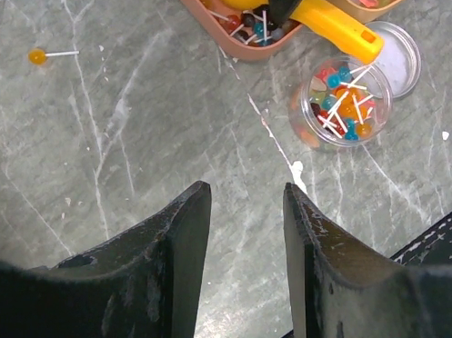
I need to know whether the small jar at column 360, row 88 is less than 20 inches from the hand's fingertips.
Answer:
Yep.
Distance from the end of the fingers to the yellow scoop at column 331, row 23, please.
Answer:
Approximately 23.0 centimetres.
